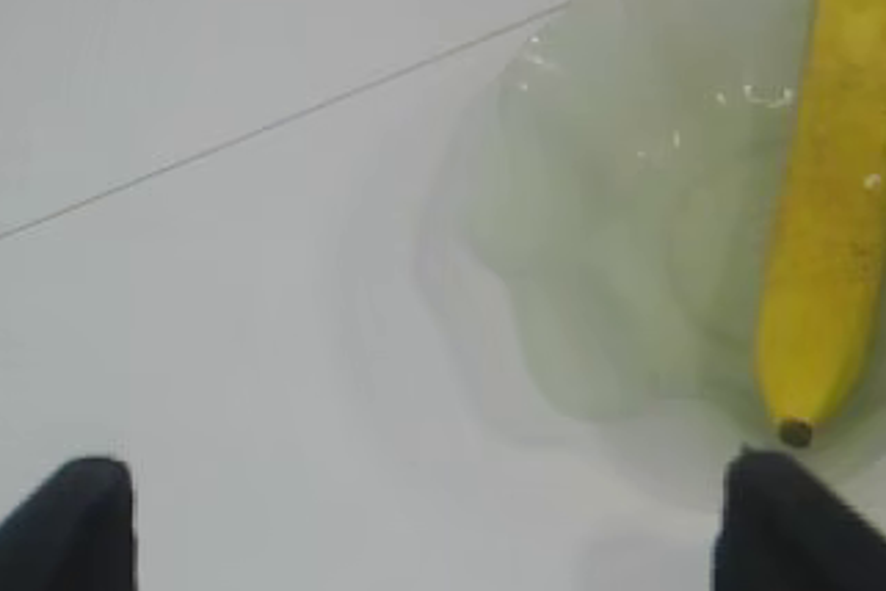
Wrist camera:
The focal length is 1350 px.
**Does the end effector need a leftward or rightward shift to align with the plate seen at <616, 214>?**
right

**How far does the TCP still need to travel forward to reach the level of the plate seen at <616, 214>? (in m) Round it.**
roughly 0.37 m

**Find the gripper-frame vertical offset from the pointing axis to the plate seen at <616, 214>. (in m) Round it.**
down: 0.11 m

